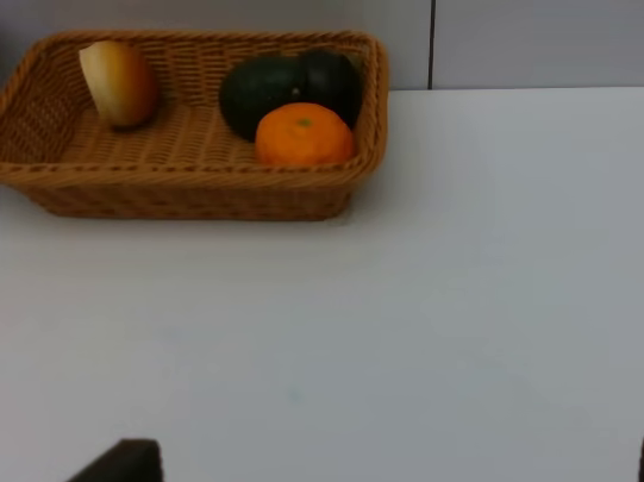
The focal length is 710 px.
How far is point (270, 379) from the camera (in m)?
0.456
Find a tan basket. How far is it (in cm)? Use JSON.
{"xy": [180, 192], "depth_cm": 52.0}
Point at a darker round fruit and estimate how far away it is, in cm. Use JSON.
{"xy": [331, 74], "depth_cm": 56.3}
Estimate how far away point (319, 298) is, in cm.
50.2
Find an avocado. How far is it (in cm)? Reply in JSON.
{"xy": [264, 98], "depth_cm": 56.1}
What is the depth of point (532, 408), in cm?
43.4
